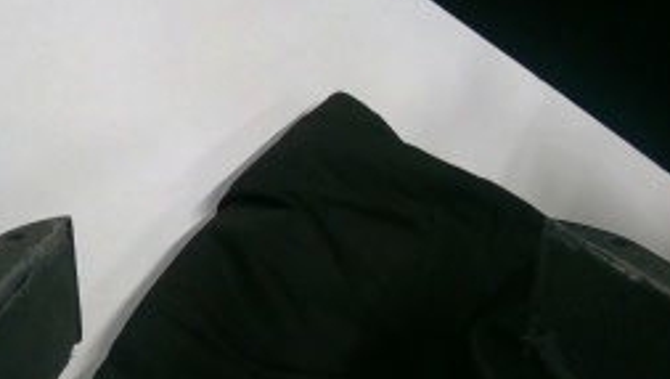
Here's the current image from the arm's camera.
Taking depth into account, what's the distance between the spot at pixel column 25, row 253 and the spot at pixel column 22, row 33?
17.5 cm.
What's the camera's distance to the spot at pixel column 260, row 197?
21.6 cm.
camera to the spot at pixel column 356, row 181 distance pls
25.0 cm.
Distance of the spot at pixel column 438, row 19 relative to the spot at pixel column 96, row 295?
33.3 cm.
What's the camera depth reading for the spot at pixel column 464, row 282?
24.5 cm.
Based on this photo, what's the distance between the spot at pixel column 260, row 197 and the spot at pixel column 464, row 282?
9.3 cm.
Depth check: is the spot at pixel column 438, row 19 in front of the spot at pixel column 22, row 33 from the camera's point of view?
No.
I want the one farther from the camera, the spot at pixel column 25, row 253 or the spot at pixel column 96, row 295.
The spot at pixel column 96, row 295.
